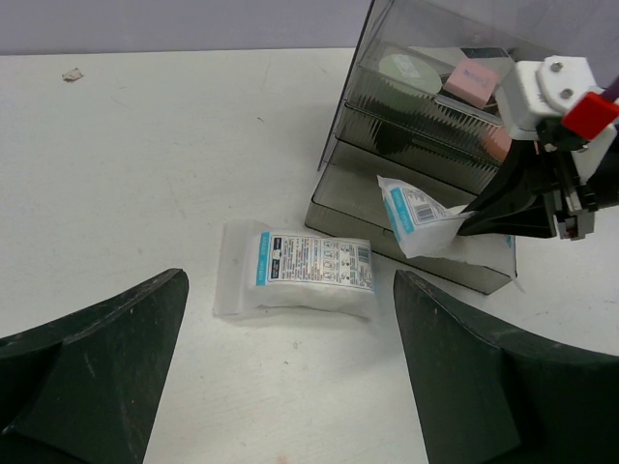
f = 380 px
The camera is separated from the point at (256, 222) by 17.7 inches.
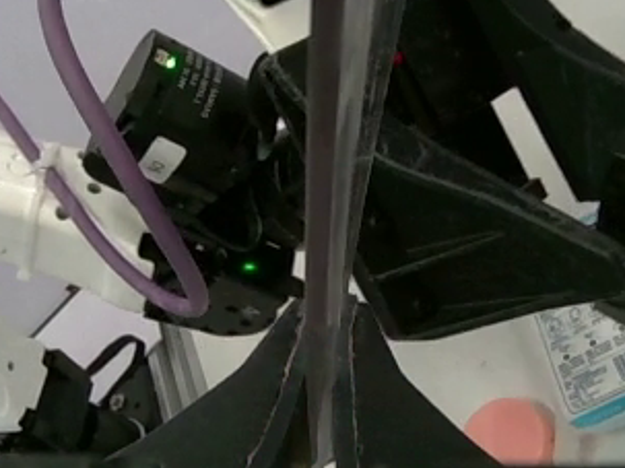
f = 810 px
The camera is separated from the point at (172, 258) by 13.6 inches.
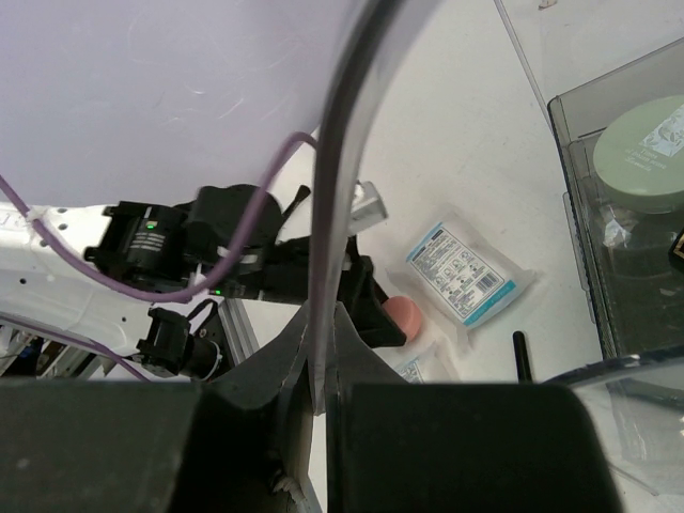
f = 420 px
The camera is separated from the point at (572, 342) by 14.6 inches.
